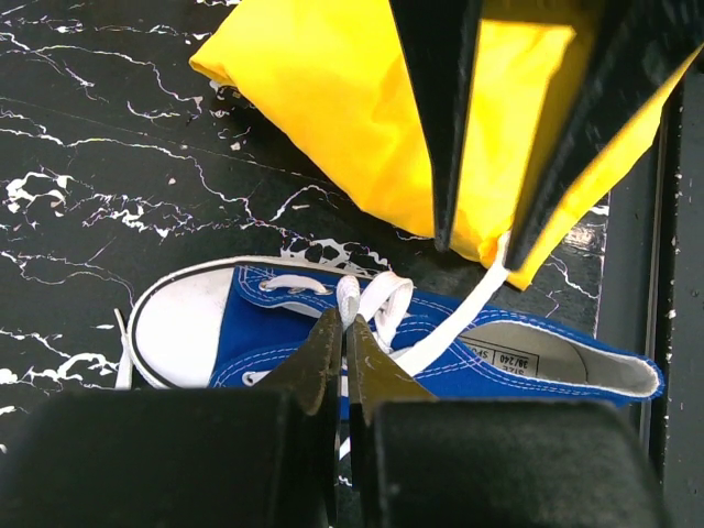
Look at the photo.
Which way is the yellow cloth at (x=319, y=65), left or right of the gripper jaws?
left

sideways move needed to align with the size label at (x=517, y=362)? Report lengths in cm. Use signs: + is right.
9.3

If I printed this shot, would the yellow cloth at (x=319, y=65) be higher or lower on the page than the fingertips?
higher

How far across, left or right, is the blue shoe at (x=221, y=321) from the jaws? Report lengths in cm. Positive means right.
-6.5

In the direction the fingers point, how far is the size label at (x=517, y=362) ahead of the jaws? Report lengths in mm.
33

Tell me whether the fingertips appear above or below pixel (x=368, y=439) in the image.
above

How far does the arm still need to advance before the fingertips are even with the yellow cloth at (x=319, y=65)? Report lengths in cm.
19.4

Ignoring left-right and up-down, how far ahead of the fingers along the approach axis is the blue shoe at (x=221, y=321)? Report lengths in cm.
3.7

